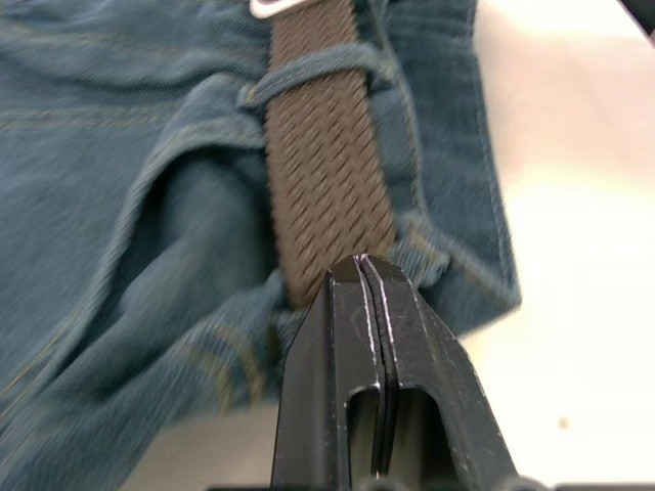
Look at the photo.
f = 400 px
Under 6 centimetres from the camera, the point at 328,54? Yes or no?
No
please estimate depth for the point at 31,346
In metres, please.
Estimated at 0.095 metres.
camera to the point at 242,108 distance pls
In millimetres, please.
Around 120 millimetres.
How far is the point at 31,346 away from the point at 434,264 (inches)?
Straight line: 3.9 inches.
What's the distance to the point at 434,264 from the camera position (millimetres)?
I'd say 99 millimetres.
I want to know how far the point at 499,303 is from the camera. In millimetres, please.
It's roughly 100 millimetres from the lens.
